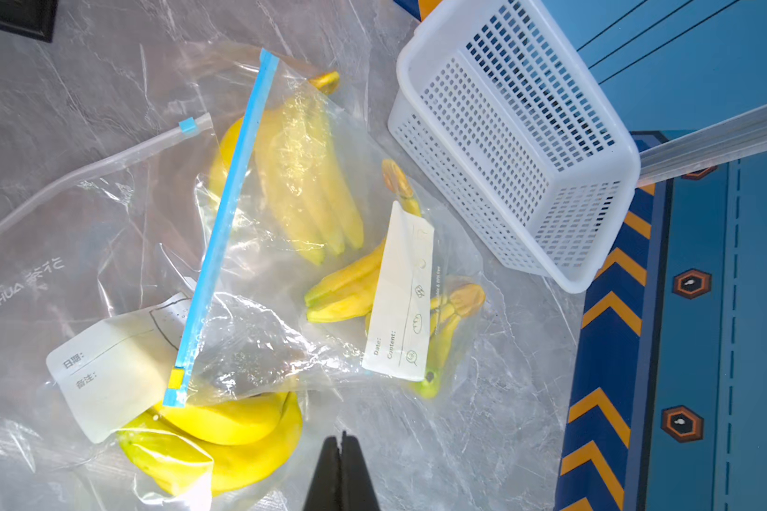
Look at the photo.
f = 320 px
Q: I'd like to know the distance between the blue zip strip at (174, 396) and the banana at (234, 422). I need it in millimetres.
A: 50 millimetres
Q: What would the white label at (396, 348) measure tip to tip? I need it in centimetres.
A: It's 13.9 centimetres long.
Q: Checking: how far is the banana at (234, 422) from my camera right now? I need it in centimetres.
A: Its depth is about 25.5 centimetres.
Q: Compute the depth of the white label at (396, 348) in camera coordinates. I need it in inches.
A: It's about 10.0 inches away.
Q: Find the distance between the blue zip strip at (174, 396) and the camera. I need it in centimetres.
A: It's about 23.4 centimetres away.
